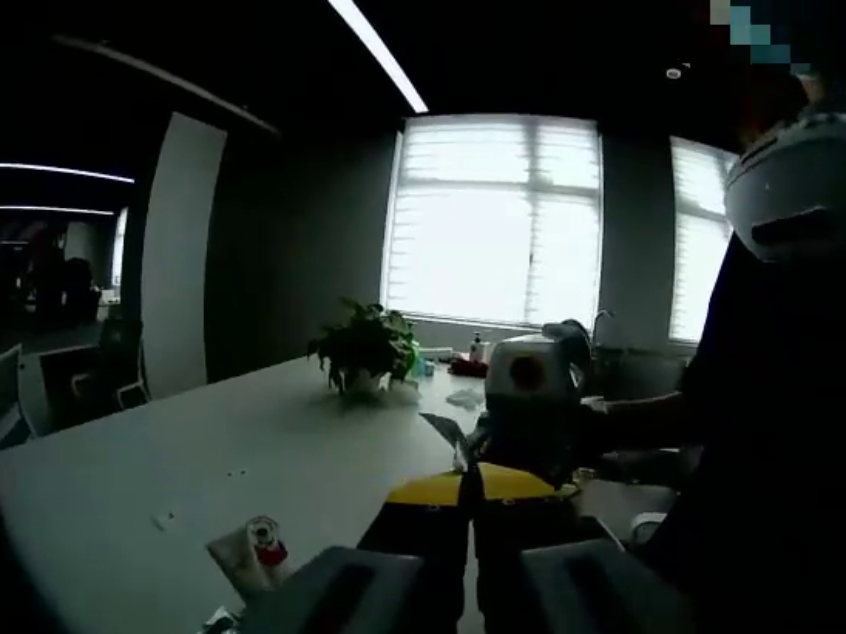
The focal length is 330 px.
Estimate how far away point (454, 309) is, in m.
2.635
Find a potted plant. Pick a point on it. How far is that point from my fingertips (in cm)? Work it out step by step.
Where the fingertips would meet: at (455, 443), depth ≈ 12.4 cm
Potted plant: at (368, 347), depth ≈ 108.9 cm
Ahead = object depth − fingertip depth = 108.9 − 12.4 = 96.5 cm
Right of the fingertips ≈ -31.9 cm
Down from the fingertips ≈ 5.3 cm
Straight-line distance = √(ahead² + right² + down²) = √(96.5² + (-31.9)² + 5.3²) = 101.8 cm
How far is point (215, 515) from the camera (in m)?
0.390
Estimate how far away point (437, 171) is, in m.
2.584
